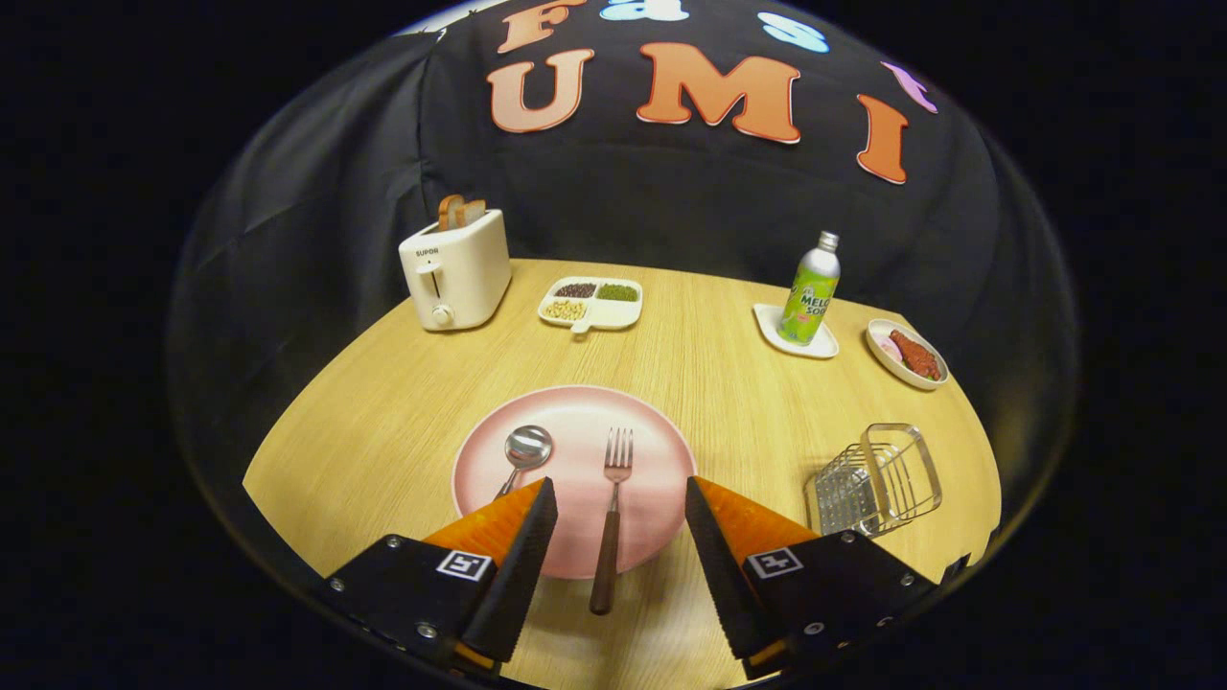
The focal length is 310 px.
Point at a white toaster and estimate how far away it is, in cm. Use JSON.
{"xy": [453, 260], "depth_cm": 36.1}
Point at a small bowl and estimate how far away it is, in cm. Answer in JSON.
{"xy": [879, 327], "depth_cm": 46.1}
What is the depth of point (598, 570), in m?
0.170
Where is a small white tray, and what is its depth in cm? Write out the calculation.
Pixel: (611, 314)
Edges: (540, 302), (641, 308)
Size in the image = √((641 - 540)² + (308 - 302)²) = 101 px
Real size ≈ 16.3 cm
Depth = focal length · real size / size in the image = 310 · 16.3 / 101 = 50.0 cm
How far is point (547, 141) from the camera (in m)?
0.568
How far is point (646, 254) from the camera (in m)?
0.737
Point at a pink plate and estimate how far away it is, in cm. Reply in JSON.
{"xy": [577, 410], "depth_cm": 31.6}
